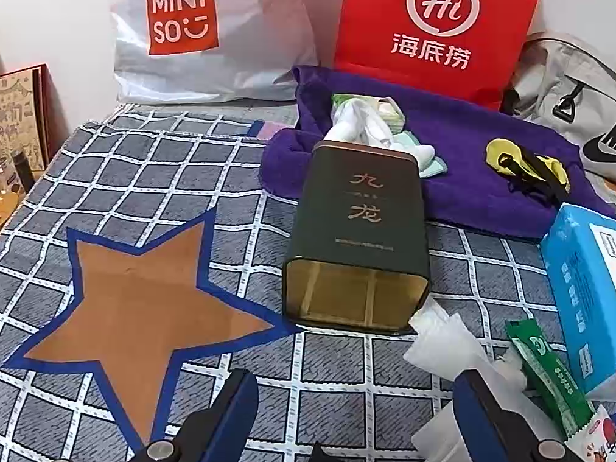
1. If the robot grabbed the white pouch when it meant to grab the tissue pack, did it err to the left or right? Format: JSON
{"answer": "left"}
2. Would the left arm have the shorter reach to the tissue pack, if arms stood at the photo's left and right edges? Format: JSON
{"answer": "no"}
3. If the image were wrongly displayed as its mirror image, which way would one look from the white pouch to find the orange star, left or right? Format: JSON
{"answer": "right"}
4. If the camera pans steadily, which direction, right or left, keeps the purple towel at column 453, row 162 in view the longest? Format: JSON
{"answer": "right"}
